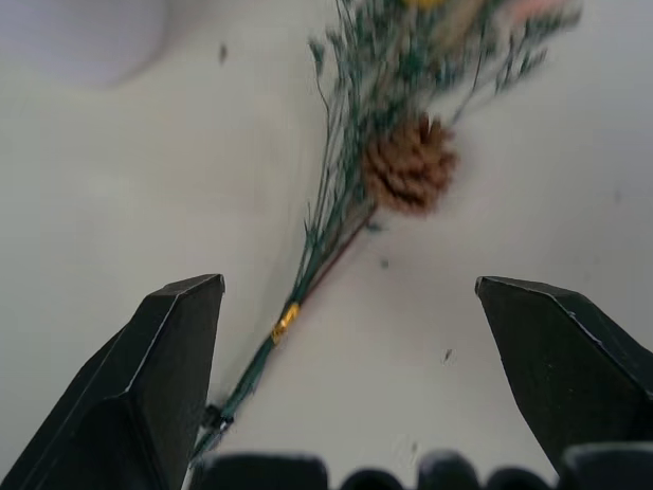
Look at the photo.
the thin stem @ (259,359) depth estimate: 184 mm
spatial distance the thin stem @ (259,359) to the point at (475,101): 158 mm
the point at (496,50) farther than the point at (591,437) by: 140 mm
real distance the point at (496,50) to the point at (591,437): 193 mm
